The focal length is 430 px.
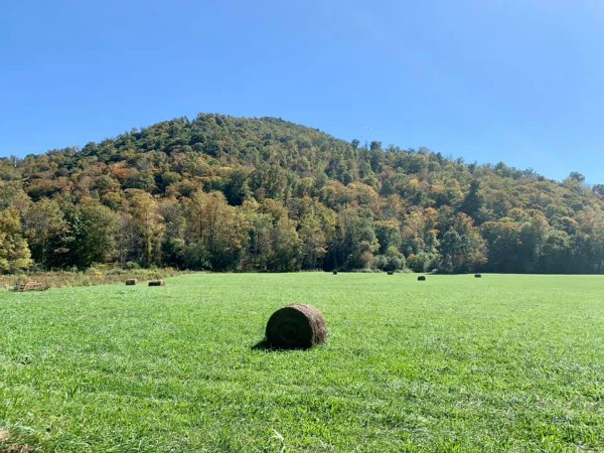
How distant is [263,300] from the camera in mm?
23344

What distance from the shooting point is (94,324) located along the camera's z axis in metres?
14.4

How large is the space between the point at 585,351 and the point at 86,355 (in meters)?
12.6

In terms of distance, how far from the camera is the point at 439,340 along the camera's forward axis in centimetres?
1252

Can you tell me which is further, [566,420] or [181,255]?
[181,255]

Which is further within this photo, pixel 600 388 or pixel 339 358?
pixel 339 358

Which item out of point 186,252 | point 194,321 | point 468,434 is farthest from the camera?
point 186,252

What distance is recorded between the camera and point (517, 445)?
18.5ft

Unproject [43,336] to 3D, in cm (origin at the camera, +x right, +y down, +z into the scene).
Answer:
(-737, 315, 1224)

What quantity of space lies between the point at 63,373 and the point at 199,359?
2.72 metres

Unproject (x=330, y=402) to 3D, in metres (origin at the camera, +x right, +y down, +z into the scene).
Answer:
(0.47, 2.88, 7.03)

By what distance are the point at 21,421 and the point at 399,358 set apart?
7576 millimetres

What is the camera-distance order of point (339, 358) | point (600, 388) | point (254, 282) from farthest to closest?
1. point (254, 282)
2. point (339, 358)
3. point (600, 388)

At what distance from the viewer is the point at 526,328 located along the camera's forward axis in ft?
49.3

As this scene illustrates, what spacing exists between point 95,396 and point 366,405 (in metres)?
4.50

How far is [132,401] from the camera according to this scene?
6.96 meters

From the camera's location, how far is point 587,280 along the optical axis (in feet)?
182

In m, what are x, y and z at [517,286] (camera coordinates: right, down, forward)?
(20.42, 5.66, 40.53)

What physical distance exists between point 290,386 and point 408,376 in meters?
2.46

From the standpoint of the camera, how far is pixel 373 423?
631cm

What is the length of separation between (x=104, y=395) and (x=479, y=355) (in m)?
8.50

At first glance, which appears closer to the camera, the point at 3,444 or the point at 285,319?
the point at 3,444

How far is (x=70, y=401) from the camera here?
6844 mm
